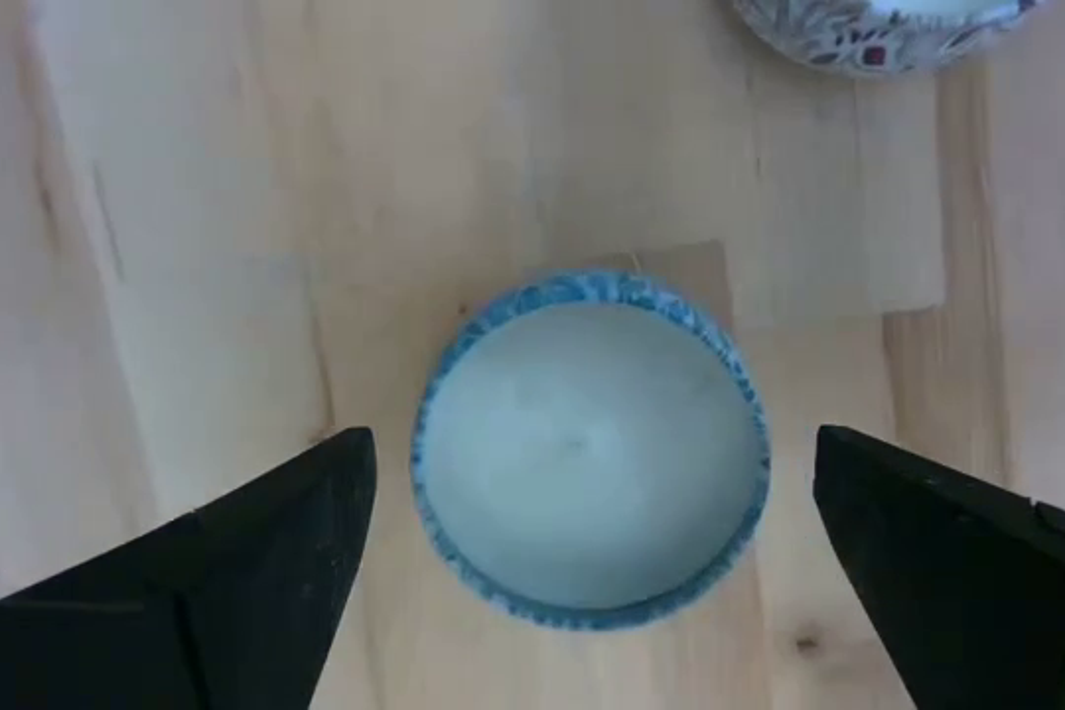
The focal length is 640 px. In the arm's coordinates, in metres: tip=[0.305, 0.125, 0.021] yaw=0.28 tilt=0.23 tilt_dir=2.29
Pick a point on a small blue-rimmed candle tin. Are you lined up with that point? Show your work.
Small blue-rimmed candle tin: pixel (592, 458)
Spot straight below the gripper: (609, 462)
Offset right in the picture ≈ -0.003 m
Offset up in the picture ≈ 0.001 m
Picture right, in the arm's axes = (cos(yaw), sin(yaw)) = (cos(0.28), sin(0.28)) = (0.961, 0.276)
Picture up, in the arm's axes = (-sin(yaw), cos(yaw)) = (-0.276, 0.961)
Move = offset right * picture right + offset up * picture up = -0.003 * (0.961, 0.276) + 0.001 * (-0.276, 0.961) = (-0.003, 0.000) m
New position = tip + move = (0.305, 0.125) + (-0.003, 0.000) = (0.302, 0.125) m
Length of the move = sqrt((-0.003)^2 + 0.000^2) = 0.003 m
Lined up (within 0.02 m)? 0.003 < 0.02, so yes
